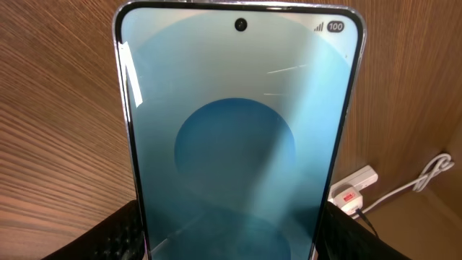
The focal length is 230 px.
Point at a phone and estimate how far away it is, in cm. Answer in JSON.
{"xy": [238, 69], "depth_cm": 6.9}
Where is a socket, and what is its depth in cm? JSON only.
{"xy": [364, 177], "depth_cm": 47.7}
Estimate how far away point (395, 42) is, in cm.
26.3
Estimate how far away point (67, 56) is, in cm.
16.1
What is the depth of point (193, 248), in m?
0.091
